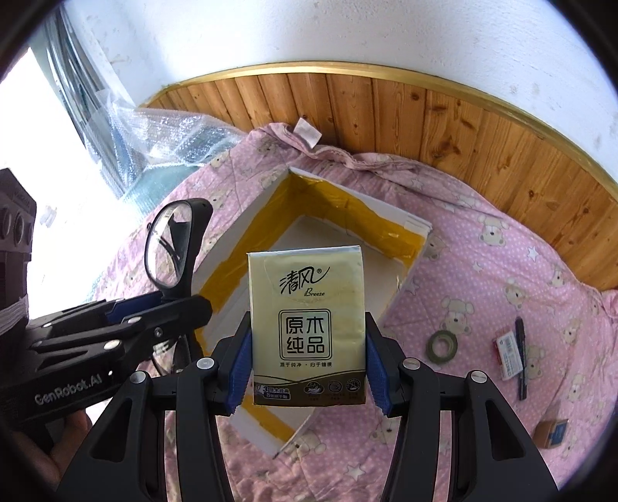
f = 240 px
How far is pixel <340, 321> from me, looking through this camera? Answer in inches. 3.8 inches
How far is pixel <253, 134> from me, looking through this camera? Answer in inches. 20.6 inches
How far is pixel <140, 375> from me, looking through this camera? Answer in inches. 2.5 inches
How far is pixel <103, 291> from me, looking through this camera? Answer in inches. 19.0 inches
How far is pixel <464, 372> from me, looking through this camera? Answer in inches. 10.1 inches
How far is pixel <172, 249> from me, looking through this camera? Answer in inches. 5.5 inches
